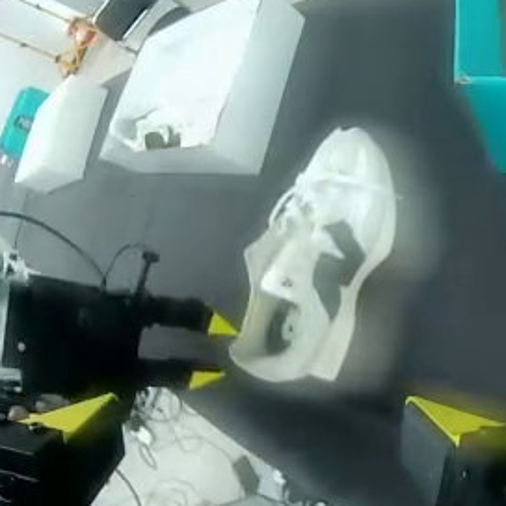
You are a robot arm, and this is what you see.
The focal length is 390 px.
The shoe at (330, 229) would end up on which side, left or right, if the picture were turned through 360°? Right
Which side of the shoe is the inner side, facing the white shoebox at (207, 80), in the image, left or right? Left
